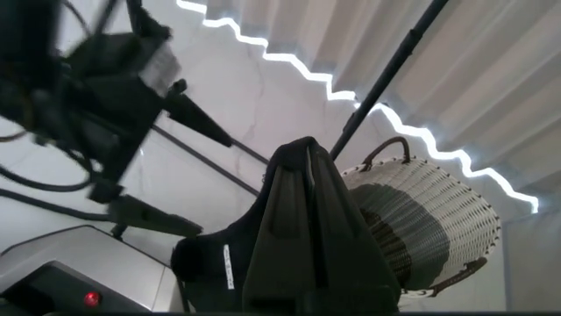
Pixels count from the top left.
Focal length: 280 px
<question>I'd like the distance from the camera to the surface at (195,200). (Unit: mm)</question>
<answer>1013mm</answer>
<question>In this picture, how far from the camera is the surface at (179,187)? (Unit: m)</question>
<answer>1.02m</answer>
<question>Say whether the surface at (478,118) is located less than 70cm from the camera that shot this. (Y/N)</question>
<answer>N</answer>
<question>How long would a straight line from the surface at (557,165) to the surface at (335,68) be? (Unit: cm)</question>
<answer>101cm</answer>
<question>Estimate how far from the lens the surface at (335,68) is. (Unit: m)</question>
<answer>1.39m</answer>
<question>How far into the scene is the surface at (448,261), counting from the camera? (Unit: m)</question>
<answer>0.76m</answer>
